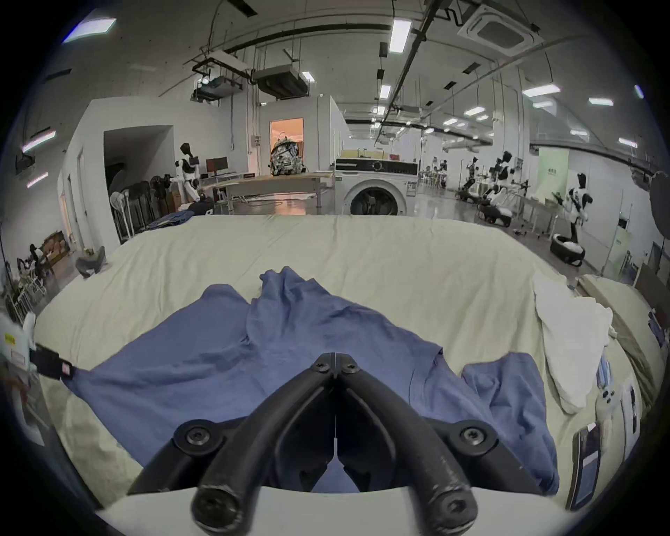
Say whether the point at (388, 330) sits closer to the lens than the point at (395, 212) does.
=> yes
Say whether the point at (264, 239) sits closer to the lens than the point at (185, 395) does.
=> no
Say whether the point at (215, 180) sits closer to the lens than the point at (336, 318) does.
=> no
Estimate the true distance between the point at (185, 395) and the point at (215, 180). Answer in mm. Roughly is fine.
=> 5903 mm
camera to the point at (183, 382) distance pls
Answer in mm. Roughly is fine.
=> 198 mm
I'm wondering how far the point at (264, 239) is from the point at (395, 212). Answer in mm. Roughly is fine.
=> 1071 mm
